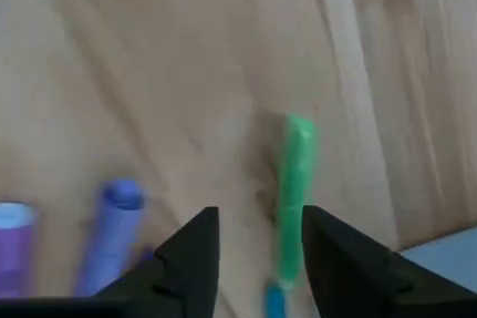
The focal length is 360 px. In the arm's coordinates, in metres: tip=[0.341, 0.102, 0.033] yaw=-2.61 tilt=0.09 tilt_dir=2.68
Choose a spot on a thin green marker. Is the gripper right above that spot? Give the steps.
Thin green marker: at (292, 197)
Where the gripper would land: (251, 162)
Offset right in the picture ≈ 0.017 m
Offset up in the picture ≈ -0.016 m
Picture right, in the arm's axes = (cos(yaw), sin(yaw)) = (cos(-2.61), sin(-2.61)) = (-0.862, -0.507)
Picture up, in the arm's axes = (-sin(yaw), cos(yaw)) = (0.507, -0.862)
Move = offset right × picture right + offset up × picture up = 0.017 × (-0.862, -0.507) + (-0.016) × (0.507, -0.862) = (-0.023, 0.005) m
New position = tip + move = (0.341, 0.102) + (-0.023, 0.005) = (0.318, 0.107) m
Length of the move = √((-0.023)² + 0.005²) = 0.024 m
Lined up (within 0.02 m)? 0.024 ≥ 0.02, so no
